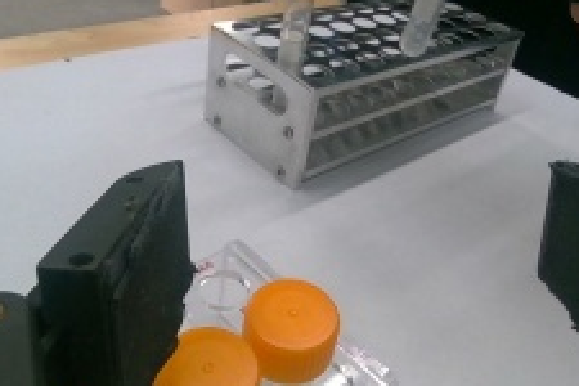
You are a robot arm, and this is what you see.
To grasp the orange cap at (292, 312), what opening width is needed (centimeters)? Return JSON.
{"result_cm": 1.9}
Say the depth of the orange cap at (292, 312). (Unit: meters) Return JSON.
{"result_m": 0.120}
